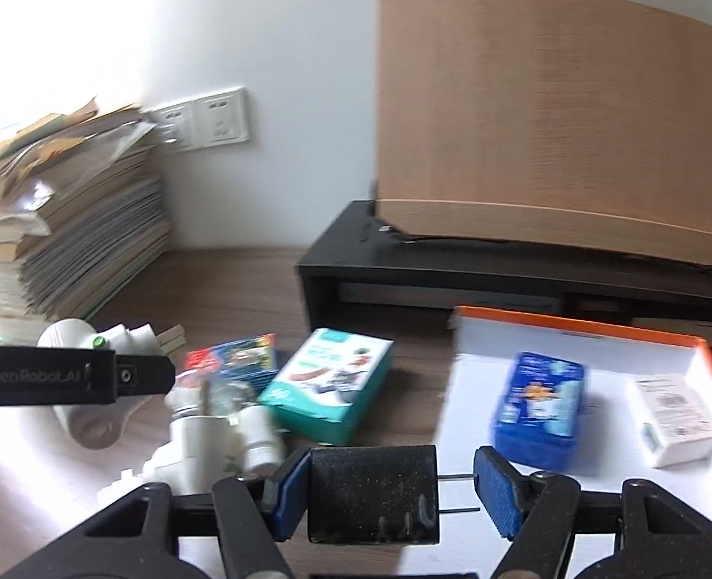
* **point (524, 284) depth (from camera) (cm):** 35.1
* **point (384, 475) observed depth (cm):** 12.0
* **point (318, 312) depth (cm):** 42.9
